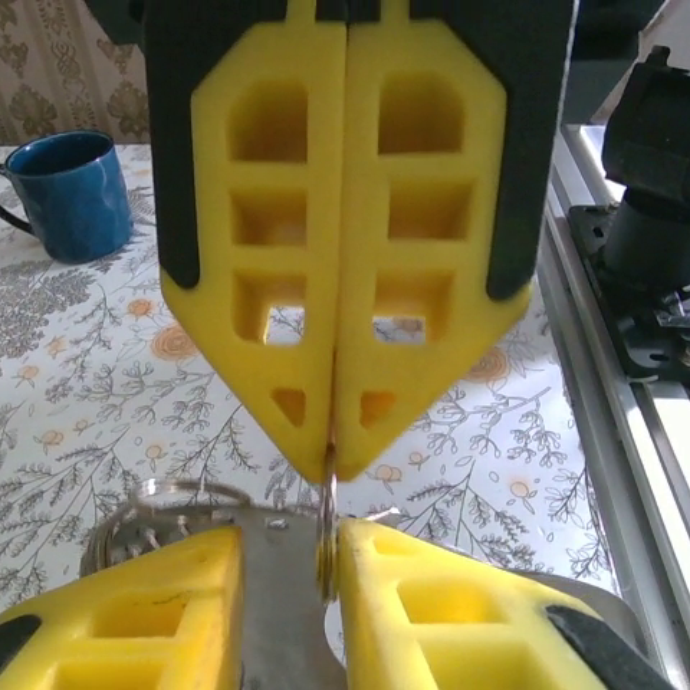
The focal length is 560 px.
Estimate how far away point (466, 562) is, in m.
0.07
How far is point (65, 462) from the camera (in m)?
0.33
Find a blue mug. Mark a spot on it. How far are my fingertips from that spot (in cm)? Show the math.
Where the fingertips would meet: pixel (291, 550), depth ~ 9.4 cm
Blue mug: pixel (68, 194), depth ~ 43.7 cm
Forward = object depth - fingertip depth = 43.7 - 9.4 = 34.3 cm
Right of the fingertips ~ -16.8 cm
Down from the fingertips ~ -15.3 cm
Total distance = sqrt(forward**2 + right**2 + down**2) = sqrt(34.3**2 + (-16.8)**2 + (-15.3)**2) = 41.1 cm
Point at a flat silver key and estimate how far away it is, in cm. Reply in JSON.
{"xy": [278, 626], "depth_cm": 24.7}
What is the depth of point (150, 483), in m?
0.31
